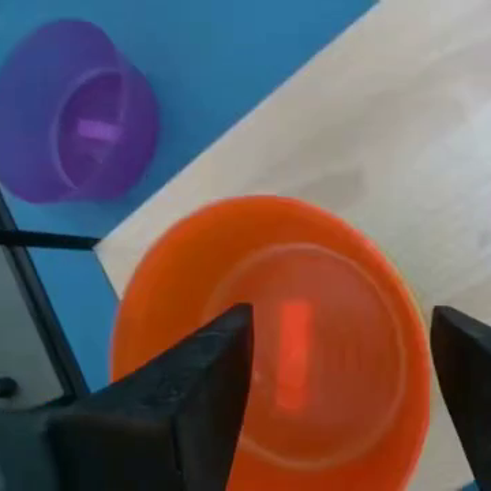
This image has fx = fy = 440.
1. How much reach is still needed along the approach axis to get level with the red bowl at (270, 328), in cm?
Close to 7.0 centimetres.
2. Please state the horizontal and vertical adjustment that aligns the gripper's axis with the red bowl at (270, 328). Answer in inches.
Shift 1.0 inches to the left and 1.7 inches down.
